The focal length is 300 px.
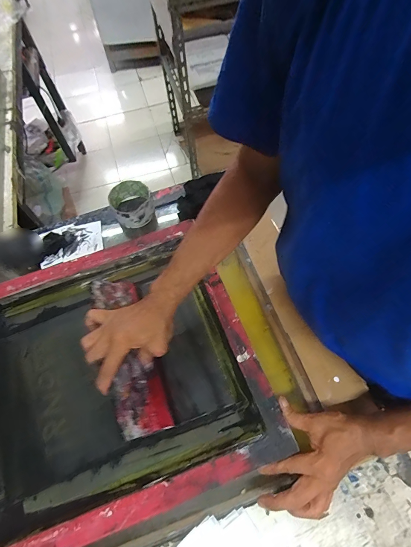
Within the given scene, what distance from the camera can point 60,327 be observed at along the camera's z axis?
50.9 centimetres

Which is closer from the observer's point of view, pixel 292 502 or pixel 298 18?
pixel 298 18

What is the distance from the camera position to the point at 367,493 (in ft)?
1.292

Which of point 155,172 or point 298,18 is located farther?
point 155,172

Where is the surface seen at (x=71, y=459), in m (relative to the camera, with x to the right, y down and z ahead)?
(-0.189, 0.263, 0.404)

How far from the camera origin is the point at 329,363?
0.475 meters

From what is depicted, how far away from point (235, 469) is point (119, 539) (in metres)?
0.183

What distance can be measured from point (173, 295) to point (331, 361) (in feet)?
0.910

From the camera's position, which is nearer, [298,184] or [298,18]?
[298,18]

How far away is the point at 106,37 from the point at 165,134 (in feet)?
2.725

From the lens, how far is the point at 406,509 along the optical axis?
0.385m

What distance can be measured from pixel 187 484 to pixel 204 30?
1.671 meters

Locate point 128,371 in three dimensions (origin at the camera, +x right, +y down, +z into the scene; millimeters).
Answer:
(-112, 143, 422)

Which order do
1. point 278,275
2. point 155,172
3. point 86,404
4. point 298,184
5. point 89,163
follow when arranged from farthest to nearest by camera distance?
point 155,172 > point 89,163 > point 278,275 > point 86,404 > point 298,184

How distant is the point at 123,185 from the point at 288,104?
0.435 m

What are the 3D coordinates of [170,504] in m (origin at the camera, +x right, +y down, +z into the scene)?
(-0.044, 0.291, 0.360)

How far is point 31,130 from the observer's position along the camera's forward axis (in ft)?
4.774

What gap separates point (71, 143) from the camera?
59.05 inches

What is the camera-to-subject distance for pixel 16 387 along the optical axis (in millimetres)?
470

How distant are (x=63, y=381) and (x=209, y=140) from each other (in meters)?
1.592

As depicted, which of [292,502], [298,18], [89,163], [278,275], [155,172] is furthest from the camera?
[155,172]

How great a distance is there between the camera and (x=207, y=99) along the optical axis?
1.301 metres

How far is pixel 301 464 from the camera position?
14.50 inches
